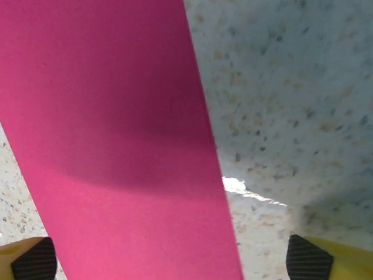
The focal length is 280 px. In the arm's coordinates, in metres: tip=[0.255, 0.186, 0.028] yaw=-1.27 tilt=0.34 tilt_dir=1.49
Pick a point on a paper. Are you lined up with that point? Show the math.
Paper: at (104, 118)
Where the gripper would land: (188, 215)
Error right in the image ~ -0.034 m
Error up in the image ~ 0.039 m
Image right, in the arm's axes = (cos(yaw), sin(yaw)) = (cos(-1.27), sin(-1.27)) = (0.296, -0.955)
Image up, in the arm's axes = (-sin(yaw), cos(yaw)) = (0.955, 0.296)
Move = error right * image right + error up * image up = -0.034 * (0.296, -0.955) + 0.039 * (0.955, 0.296) = (0.027, 0.044) m
Target = tip + move = (0.255, 0.186) + (0.027, 0.044) = (0.282, 0.230) m
Distance to move = sqrt(0.027**2 + 0.044**2) = 0.052 m
Lined up (within 0.02 m)? 0.052 >= 0.02, so no
